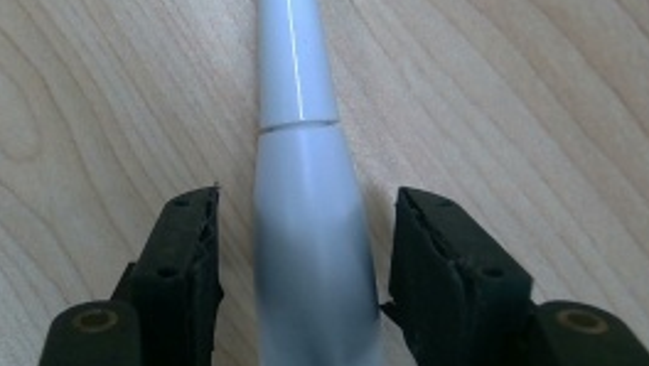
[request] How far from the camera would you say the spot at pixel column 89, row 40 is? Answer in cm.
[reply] 11.2 cm.
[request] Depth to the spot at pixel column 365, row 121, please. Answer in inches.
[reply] 4.7 in.
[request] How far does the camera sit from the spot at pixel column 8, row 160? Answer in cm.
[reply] 11.0 cm.
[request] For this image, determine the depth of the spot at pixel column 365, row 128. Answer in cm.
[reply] 12.0 cm.
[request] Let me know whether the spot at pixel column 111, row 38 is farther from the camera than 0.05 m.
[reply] Yes.
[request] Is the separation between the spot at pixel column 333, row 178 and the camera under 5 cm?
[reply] No.
